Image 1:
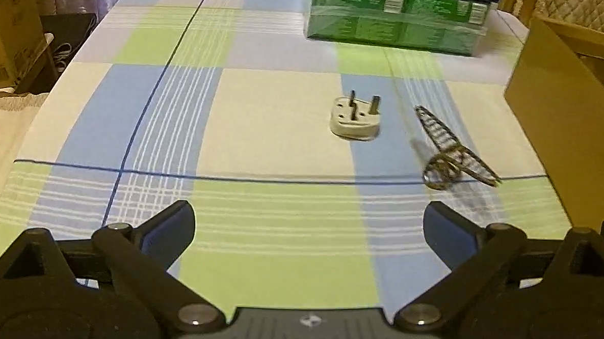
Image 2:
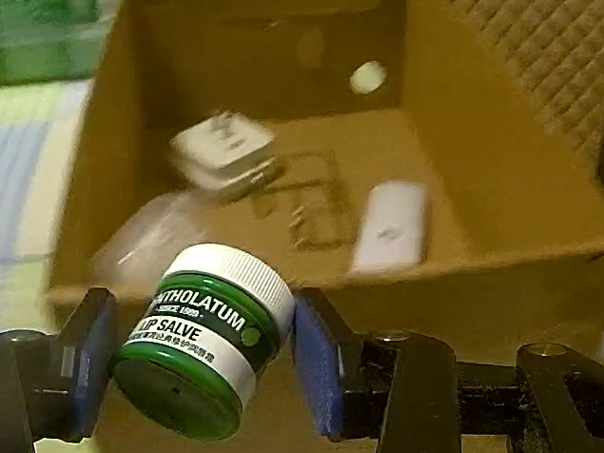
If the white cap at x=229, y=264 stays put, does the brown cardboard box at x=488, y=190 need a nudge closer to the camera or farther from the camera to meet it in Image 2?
closer
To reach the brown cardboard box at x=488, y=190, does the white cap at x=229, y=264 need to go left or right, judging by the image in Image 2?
right
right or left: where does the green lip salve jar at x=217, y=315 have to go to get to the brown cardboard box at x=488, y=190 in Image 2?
right
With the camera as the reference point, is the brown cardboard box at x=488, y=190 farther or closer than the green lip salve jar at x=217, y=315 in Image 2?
farther
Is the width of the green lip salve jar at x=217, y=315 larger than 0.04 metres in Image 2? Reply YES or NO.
NO
